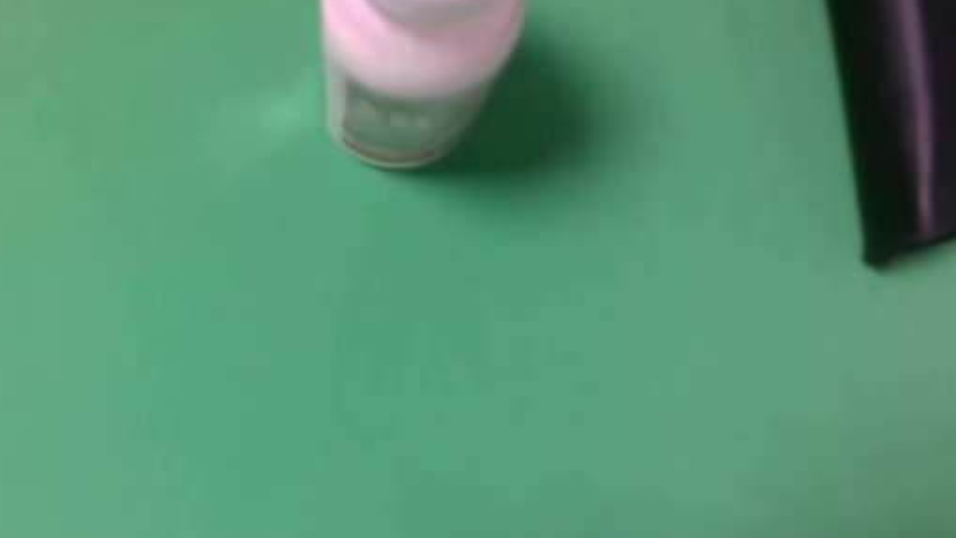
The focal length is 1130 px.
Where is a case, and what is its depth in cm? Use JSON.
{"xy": [893, 90], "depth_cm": 37.6}
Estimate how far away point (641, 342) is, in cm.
40.1
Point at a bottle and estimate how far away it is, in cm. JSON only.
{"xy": [417, 45], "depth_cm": 28.1}
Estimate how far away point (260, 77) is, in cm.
39.9
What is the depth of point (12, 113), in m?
0.396
